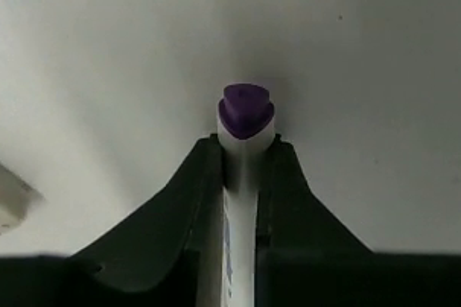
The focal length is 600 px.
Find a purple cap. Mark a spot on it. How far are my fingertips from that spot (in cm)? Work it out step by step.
Where the fingertips would meet: at (241, 154), depth ≈ 14.9 cm
Purple cap: at (244, 110), depth ≈ 13.0 cm
Ahead = object depth - fingertip depth = 13.0 - 14.9 = -1.9 cm
Right of the fingertips ≈ 0.1 cm
Down from the fingertips ≈ -1.2 cm
Straight-line distance = sqrt(ahead^2 + right^2 + down^2) = sqrt((-1.9)^2 + 0.1^2 + (-1.2)^2) = 2.2 cm
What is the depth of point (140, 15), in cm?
12.9
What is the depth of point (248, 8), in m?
0.127
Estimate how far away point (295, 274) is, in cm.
3.3
